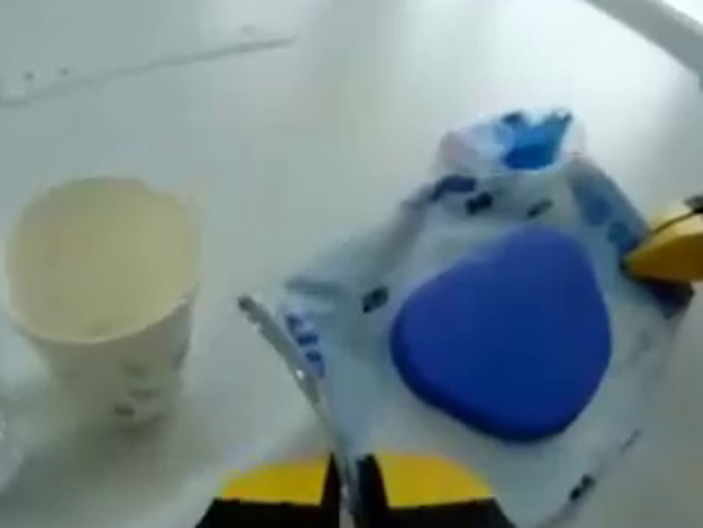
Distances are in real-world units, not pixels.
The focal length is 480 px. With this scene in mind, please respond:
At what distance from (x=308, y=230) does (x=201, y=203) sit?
6.6 cm

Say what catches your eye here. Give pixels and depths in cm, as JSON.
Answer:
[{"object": "white table", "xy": [286, 16], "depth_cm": 50.3}, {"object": "blue tissue packet", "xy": [510, 140], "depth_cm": 35.2}, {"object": "paper cup", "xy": [102, 272], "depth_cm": 15.5}]

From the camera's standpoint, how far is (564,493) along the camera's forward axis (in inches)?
5.24

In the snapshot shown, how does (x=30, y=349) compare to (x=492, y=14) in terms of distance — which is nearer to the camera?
(x=30, y=349)

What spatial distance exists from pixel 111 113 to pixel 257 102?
11.5cm

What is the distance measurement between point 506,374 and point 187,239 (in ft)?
0.363

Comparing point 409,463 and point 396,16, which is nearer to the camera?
point 409,463

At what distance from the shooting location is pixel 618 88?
695mm

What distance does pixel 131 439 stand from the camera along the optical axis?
0.558 feet

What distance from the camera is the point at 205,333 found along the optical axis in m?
0.213

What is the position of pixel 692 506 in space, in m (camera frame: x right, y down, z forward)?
(0.200, 0.144, 0.200)

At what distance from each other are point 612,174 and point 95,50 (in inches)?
20.78

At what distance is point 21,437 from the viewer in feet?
0.503

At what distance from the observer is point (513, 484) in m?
0.130

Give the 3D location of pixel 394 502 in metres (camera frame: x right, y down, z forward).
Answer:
(0.009, 0.049, 0.090)

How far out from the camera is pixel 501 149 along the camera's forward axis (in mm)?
333

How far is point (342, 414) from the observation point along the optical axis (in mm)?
124

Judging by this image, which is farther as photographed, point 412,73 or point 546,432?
point 412,73
